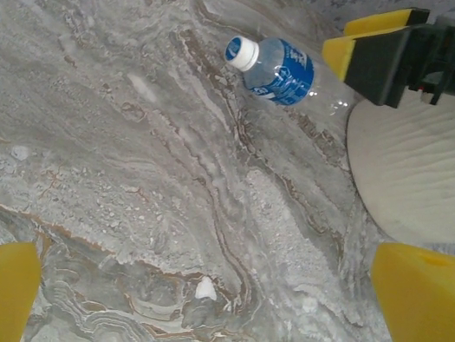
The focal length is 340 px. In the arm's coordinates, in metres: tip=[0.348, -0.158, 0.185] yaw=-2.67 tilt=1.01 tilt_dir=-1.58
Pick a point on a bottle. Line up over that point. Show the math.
Bottle: at (279, 72)
Where the gripper would land: (49, 270)
Offset right in the image ≈ 0.172 m
Offset up in the image ≈ 0.185 m
Image right, in the arm's axes = (cos(yaw), sin(yaw)) = (cos(-2.67), sin(-2.67)) = (-0.891, -0.454)
Image up, in the arm's axes = (-sin(yaw), cos(yaw)) = (0.454, -0.891)
Move = offset right * image right + offset up * image up = 0.172 * (-0.891, -0.454) + 0.185 * (0.454, -0.891) = (-0.069, -0.243) m
Target = tip + move = (0.348, -0.158) + (-0.069, -0.243) = (0.279, -0.401) m
Distance to move = sqrt((-0.069)^2 + (-0.243)^2) = 0.253 m
Lined up before moving (within 0.02 m)? 0.253 >= 0.02, so no
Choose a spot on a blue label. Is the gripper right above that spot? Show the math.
Blue label: at (291, 86)
Where the gripper would land: (49, 270)
Offset right in the image ≈ 0.193 m
Offset up in the image ≈ 0.178 m
Image right, in the arm's axes = (cos(yaw), sin(yaw)) = (cos(-2.67), sin(-2.67)) = (-0.891, -0.454)
Image up, in the arm's axes = (-sin(yaw), cos(yaw)) = (0.454, -0.891)
Move = offset right * image right + offset up * image up = 0.193 * (-0.891, -0.454) + 0.178 * (0.454, -0.891) = (-0.091, -0.246) m
Target = tip + move = (0.348, -0.158) + (-0.091, -0.246) = (0.257, -0.404) m
Distance to move = sqrt((-0.091)^2 + (-0.246)^2) = 0.262 m
Lined up (within 0.02 m)? 0.262 >= 0.02, so no
